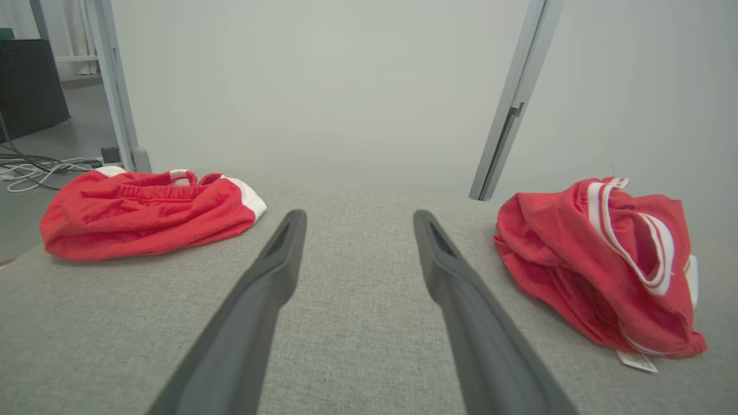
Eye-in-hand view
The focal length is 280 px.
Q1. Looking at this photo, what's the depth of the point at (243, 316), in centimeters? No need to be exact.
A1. It's roughly 6 cm from the lens.

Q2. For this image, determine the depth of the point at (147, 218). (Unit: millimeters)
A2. It's about 260 mm away.

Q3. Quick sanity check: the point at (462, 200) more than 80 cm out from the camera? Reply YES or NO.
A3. NO.

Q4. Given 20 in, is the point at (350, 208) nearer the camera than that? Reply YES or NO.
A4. YES.

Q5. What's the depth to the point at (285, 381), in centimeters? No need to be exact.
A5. It's about 19 cm away.

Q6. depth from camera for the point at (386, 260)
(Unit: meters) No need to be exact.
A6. Looks like 0.29 m.

